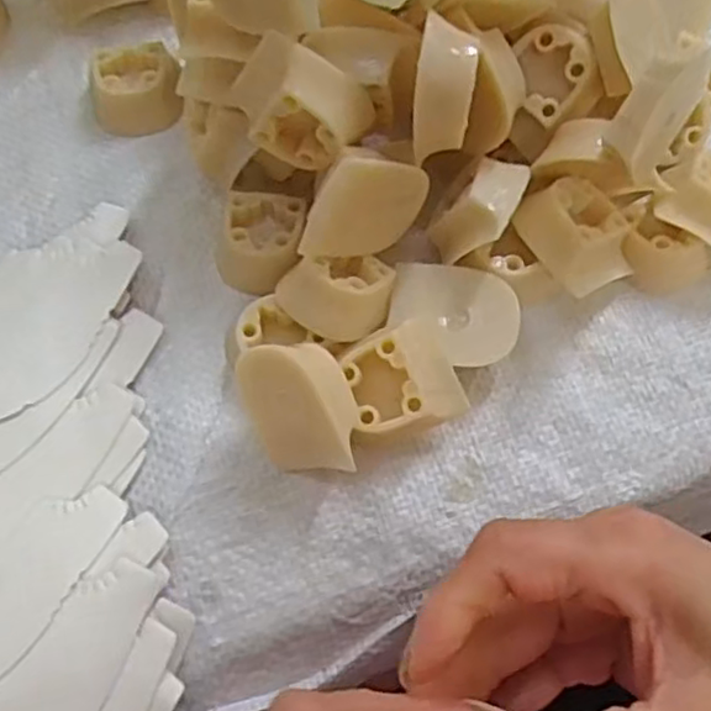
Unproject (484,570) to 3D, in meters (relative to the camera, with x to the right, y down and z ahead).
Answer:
(0.031, 0.052, 0.183)

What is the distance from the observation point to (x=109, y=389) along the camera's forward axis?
0.272 metres

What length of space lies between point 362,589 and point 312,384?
0.237 feet

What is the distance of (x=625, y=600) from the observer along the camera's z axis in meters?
0.178

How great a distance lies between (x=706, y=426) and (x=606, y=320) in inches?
2.07

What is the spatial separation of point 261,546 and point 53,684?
7.5 cm

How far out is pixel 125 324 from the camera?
0.918ft

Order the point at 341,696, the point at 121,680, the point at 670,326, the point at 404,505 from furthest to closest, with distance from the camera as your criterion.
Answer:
the point at 670,326
the point at 404,505
the point at 121,680
the point at 341,696

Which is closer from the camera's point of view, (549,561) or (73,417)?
(549,561)

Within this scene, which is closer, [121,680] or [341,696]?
[341,696]

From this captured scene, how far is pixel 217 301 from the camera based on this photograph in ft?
0.970

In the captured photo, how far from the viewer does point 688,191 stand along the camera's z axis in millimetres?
282

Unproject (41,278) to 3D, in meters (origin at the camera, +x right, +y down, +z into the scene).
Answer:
(-0.118, -0.029, 0.288)

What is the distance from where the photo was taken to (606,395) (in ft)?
0.927

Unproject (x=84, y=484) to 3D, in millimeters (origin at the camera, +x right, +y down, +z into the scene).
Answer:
(-91, 44, 259)

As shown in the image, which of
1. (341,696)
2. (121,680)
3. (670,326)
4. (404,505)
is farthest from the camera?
(670,326)

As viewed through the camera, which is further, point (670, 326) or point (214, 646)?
point (670, 326)

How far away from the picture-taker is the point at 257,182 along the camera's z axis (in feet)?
1.036

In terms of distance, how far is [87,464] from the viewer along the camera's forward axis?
0.856 ft

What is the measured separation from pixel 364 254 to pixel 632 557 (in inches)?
5.82

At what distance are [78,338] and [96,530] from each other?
6.9 cm

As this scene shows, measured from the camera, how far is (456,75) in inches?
9.45

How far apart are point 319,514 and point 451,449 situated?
52 millimetres
